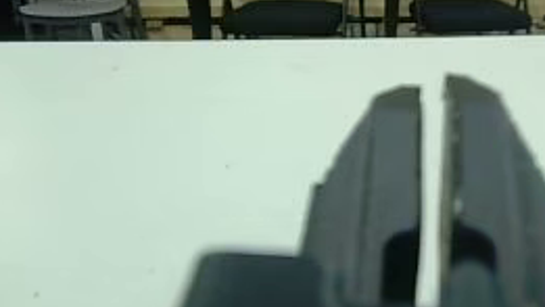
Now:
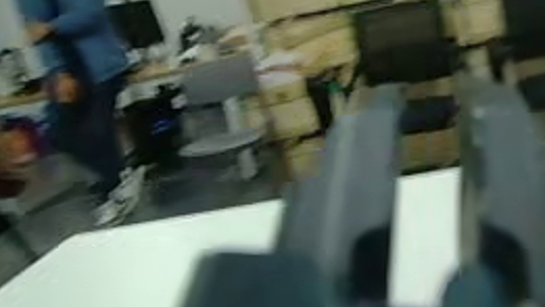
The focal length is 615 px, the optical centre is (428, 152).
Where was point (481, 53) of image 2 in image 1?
out of view
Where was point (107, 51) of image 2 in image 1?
out of view
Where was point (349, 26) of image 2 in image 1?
out of view
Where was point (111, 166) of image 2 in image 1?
out of view
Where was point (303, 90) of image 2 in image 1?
out of view
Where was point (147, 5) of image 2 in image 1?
out of view
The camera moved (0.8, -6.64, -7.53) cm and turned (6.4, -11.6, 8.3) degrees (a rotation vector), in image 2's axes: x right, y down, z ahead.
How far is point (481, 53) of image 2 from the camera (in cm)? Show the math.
In image 1: out of view, so can't triangulate
Estimated depth ≈ 311.0 cm
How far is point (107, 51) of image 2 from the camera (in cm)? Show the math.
In image 1: out of view, so can't triangulate
Estimated depth ≈ 306.9 cm
